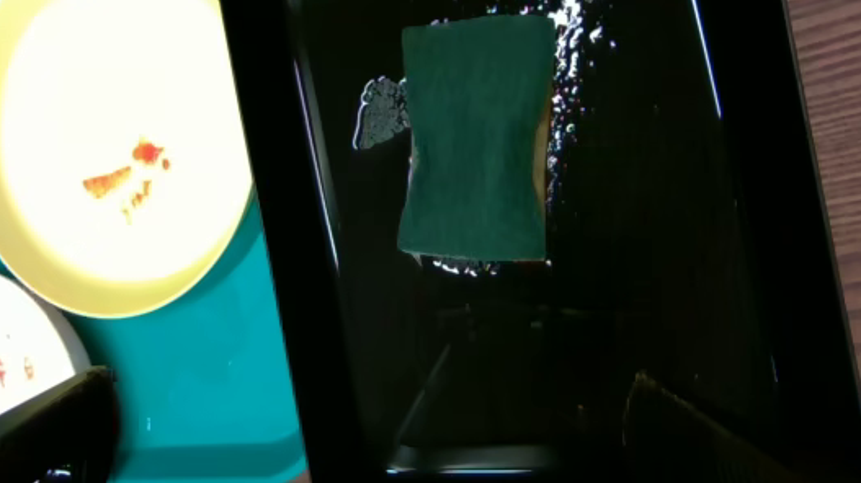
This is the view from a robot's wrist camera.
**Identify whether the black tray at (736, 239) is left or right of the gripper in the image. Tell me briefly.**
The black tray at (736, 239) lies to the gripper's right.

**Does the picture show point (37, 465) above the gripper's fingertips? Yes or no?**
No.

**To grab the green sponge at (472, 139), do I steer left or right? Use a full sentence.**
Relative to the gripper, the green sponge at (472, 139) is on the right.

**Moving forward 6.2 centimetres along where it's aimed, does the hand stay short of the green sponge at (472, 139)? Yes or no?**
Yes.

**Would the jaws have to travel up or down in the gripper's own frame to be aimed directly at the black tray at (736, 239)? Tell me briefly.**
It's down.

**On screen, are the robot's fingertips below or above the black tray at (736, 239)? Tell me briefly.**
In the picture, the robot's fingertips are below the black tray at (736, 239).

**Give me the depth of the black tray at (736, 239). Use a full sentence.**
The distance between the lens and the black tray at (736, 239) is 19.7 centimetres.

